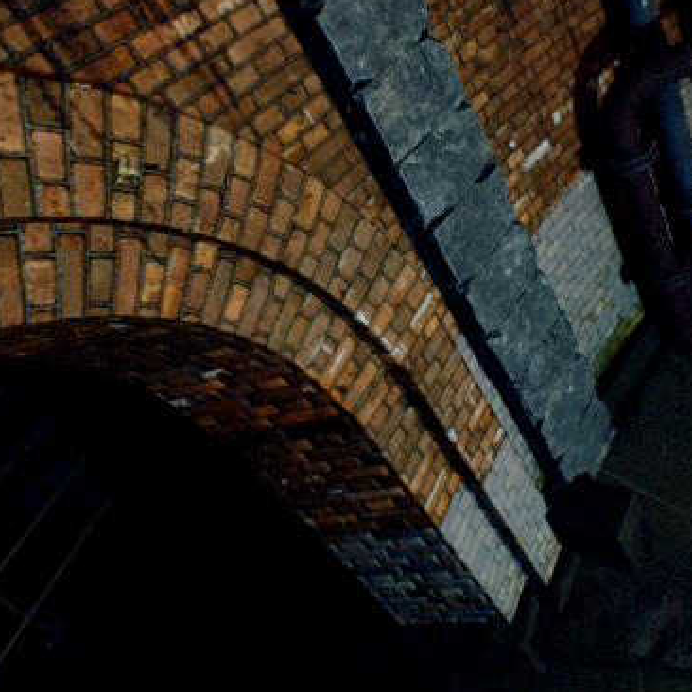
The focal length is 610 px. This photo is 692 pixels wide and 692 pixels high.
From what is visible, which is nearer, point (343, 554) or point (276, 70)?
point (276, 70)

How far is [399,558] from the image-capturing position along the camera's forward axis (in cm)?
384

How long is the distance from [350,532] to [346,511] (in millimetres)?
221

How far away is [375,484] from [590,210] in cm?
244

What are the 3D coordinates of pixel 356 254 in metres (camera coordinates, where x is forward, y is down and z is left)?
(2.67, -0.42, -0.06)

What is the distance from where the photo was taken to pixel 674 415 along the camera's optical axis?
4.43m

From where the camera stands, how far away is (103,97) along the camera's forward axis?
1854 mm

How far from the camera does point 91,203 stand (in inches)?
73.4

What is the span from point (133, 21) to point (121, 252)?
81 cm

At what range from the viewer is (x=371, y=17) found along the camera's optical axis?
2.53 metres

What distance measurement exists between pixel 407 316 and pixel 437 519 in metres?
1.22

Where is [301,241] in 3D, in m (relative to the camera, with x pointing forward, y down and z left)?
(2.46, -0.44, 0.17)

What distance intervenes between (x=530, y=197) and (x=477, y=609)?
2.66 m

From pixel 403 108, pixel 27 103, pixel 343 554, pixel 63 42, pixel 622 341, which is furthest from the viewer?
pixel 622 341

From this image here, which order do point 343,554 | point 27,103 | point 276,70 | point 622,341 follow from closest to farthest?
1. point 27,103
2. point 276,70
3. point 343,554
4. point 622,341

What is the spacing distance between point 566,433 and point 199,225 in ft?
9.40

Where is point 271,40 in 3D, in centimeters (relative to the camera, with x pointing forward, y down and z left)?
(245, -129, 31)

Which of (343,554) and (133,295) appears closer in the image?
(133,295)

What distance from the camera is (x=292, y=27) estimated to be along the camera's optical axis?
2.49 meters

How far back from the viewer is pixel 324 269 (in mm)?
2556

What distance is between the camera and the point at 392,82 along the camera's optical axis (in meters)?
2.65

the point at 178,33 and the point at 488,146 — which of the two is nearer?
the point at 178,33

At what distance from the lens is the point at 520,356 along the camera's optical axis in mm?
3542
